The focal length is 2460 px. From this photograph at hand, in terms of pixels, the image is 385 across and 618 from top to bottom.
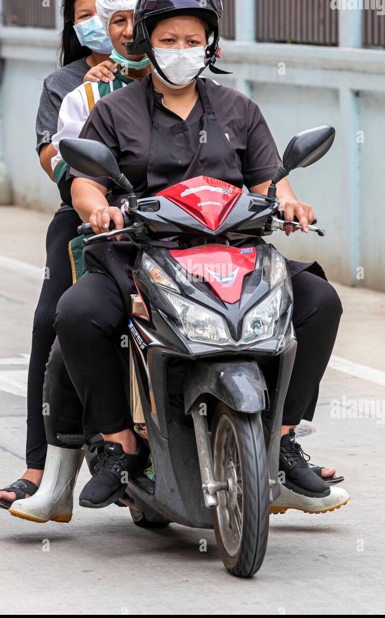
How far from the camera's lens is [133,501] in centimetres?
852

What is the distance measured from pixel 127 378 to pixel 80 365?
0.19 m

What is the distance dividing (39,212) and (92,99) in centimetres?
2108

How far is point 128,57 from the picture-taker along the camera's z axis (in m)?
9.12

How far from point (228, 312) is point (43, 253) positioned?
16.1m

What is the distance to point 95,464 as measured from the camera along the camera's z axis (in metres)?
8.46

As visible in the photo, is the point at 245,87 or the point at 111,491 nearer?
the point at 111,491

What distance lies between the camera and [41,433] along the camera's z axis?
374 inches

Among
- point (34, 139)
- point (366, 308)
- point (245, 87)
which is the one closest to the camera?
point (366, 308)

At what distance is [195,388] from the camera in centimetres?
776

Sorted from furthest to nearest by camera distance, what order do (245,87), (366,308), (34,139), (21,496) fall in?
1. (34,139)
2. (245,87)
3. (366,308)
4. (21,496)

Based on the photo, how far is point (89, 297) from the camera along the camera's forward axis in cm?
813

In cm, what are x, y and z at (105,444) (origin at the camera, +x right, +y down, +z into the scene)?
(-30, 46, 835)

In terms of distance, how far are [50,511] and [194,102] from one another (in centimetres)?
158

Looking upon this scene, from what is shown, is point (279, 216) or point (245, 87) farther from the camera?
point (245, 87)

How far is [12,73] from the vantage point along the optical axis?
104 ft

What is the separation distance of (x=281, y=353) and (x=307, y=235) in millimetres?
12556

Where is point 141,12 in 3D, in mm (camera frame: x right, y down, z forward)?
(-172, -1005, 8311)

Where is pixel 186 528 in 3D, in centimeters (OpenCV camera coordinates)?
(-2, 83, 934)

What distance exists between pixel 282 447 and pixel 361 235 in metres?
11.0

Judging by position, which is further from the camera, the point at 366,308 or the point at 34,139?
the point at 34,139

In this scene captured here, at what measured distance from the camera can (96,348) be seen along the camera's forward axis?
814 centimetres
